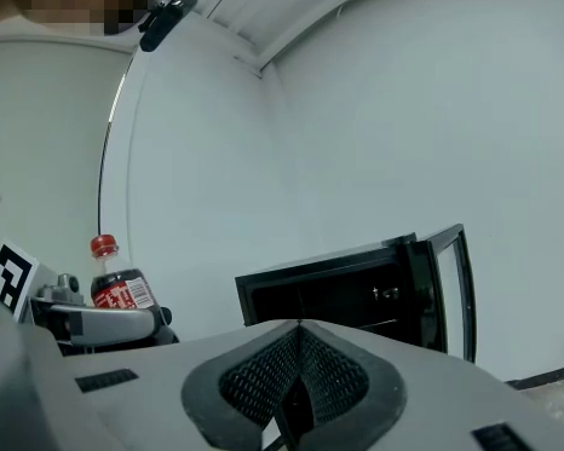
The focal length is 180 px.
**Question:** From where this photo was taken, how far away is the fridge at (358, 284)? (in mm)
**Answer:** 389 mm.

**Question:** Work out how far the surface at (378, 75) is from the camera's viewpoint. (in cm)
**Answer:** 84.6 cm.

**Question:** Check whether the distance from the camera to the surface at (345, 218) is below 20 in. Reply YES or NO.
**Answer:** NO.

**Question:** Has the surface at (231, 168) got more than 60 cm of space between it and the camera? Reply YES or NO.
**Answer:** YES.

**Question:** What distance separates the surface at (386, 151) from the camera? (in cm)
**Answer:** 86.1 cm.

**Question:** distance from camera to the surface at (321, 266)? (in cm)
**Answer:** 36.0 cm.

